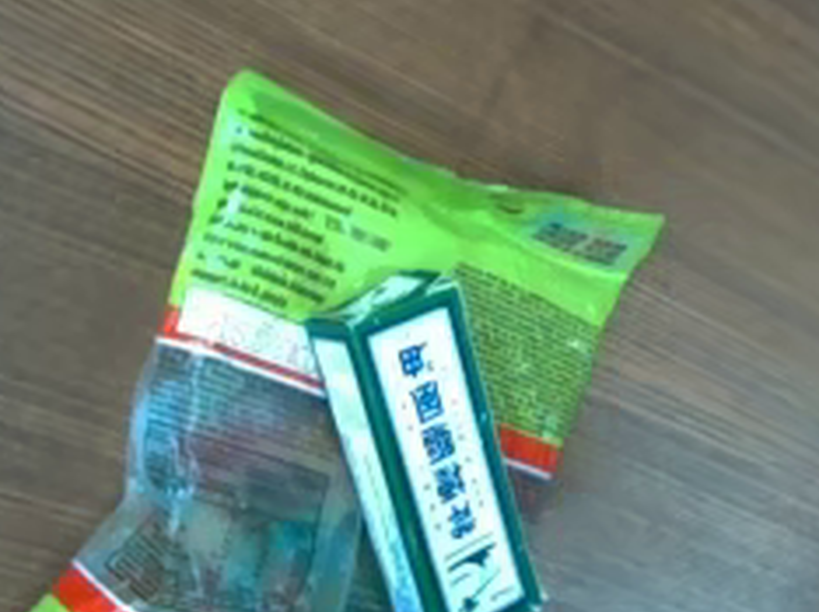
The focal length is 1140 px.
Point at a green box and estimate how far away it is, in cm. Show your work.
Position in the image: (393, 347)
Opposite edges: (358, 486), (495, 444)
Apparent size = √((495 - 358)² + (486 - 444)²) = 143 px
True size ≈ 3.7 cm
Depth = focal length · true size / apparent size = 1140 · 3.7 / 143 = 29.5 cm
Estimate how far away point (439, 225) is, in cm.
31.6
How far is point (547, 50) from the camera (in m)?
0.360
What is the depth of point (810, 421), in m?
0.404
